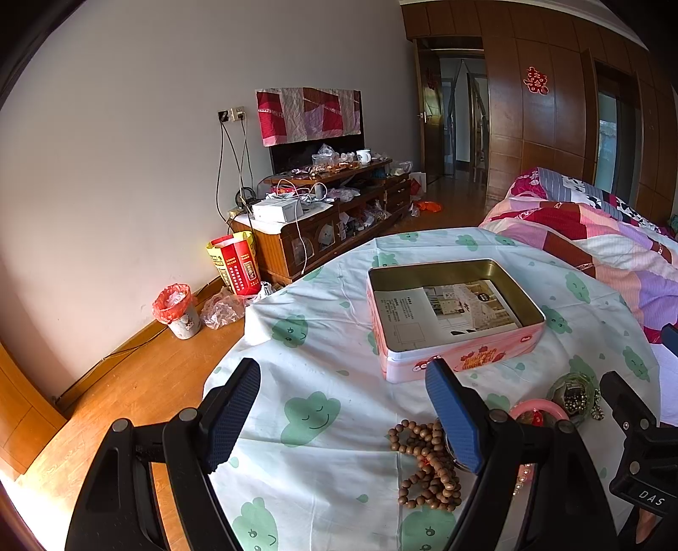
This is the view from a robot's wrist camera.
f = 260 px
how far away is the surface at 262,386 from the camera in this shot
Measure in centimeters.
Estimated at 24.0 centimeters.
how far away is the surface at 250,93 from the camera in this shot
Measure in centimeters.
Estimated at 115.4 centimeters.
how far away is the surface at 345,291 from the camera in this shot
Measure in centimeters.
Estimated at 37.5 centimeters.
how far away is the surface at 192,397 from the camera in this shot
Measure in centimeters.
Estimated at 91.6 centimeters.
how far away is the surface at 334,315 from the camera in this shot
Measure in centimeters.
Estimated at 33.3 centimeters.
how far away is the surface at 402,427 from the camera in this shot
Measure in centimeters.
Estimated at 20.0 centimeters.
